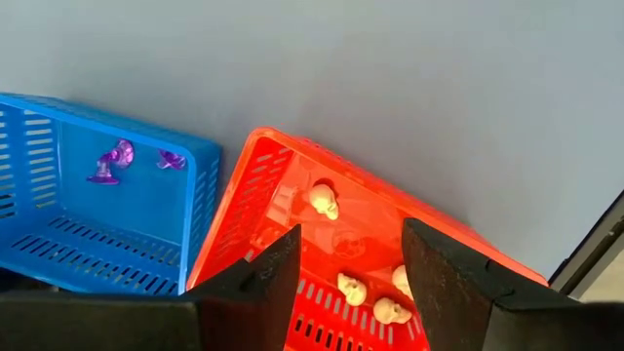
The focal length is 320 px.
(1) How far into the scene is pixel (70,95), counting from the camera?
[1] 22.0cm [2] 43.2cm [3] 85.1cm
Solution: 1
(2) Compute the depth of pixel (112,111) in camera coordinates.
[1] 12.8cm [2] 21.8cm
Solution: 2
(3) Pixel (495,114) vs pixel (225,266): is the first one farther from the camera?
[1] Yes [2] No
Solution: 2
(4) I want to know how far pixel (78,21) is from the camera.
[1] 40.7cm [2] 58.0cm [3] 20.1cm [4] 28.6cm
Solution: 3
